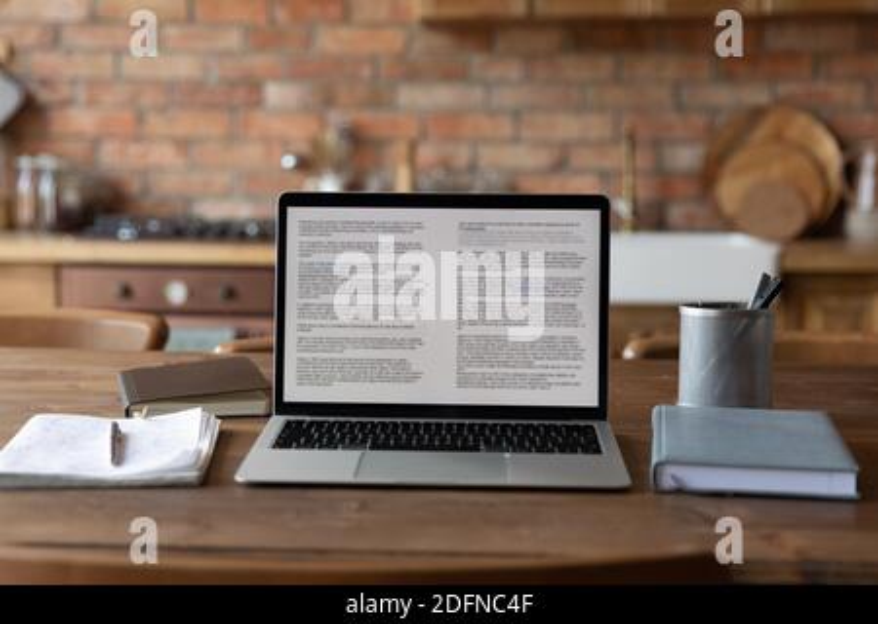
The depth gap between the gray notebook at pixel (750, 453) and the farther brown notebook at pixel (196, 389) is 0.25 meters.
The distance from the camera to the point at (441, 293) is 1.82 meters.
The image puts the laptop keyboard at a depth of 1.75 meters.
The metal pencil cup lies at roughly 1.79 meters from the camera.
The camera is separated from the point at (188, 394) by 1.85 meters.
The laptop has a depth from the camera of 1.81 meters.
